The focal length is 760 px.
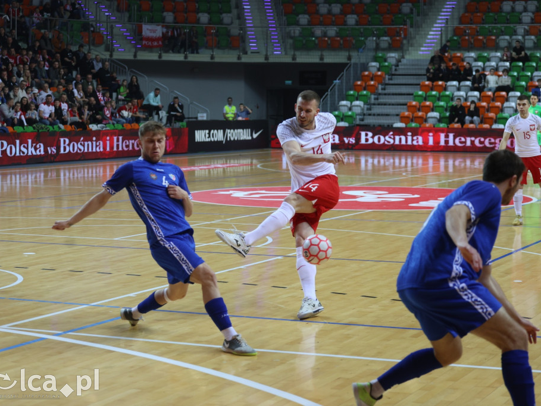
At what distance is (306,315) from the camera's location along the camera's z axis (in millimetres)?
6419

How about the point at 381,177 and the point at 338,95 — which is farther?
the point at 338,95

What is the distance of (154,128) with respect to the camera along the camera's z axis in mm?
5510

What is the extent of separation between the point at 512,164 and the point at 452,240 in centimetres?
49

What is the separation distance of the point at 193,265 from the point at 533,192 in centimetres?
1279

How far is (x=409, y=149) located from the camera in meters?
29.4

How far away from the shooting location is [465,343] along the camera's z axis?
225 inches

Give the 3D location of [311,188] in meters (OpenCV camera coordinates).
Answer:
(0.35, -0.13, 6.61)

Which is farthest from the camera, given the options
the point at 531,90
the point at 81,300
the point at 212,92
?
the point at 212,92

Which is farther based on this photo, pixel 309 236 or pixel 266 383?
pixel 309 236

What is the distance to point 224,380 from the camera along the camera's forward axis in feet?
16.0

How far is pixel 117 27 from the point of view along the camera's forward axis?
32142mm

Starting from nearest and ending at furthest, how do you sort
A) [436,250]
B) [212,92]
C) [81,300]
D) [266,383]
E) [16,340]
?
[436,250], [266,383], [16,340], [81,300], [212,92]

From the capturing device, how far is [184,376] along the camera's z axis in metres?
4.97

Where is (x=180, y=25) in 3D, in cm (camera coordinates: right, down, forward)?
(-382, -754, 3261)

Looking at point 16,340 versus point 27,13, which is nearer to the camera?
point 16,340

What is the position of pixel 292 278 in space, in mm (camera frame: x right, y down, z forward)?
(233, 796, 8084)

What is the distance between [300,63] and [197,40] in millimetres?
4779

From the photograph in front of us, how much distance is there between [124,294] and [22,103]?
55.2 feet

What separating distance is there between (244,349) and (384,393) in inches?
43.8

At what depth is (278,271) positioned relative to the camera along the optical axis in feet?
27.8

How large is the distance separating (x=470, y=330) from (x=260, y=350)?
2067 mm

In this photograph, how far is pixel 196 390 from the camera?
470cm
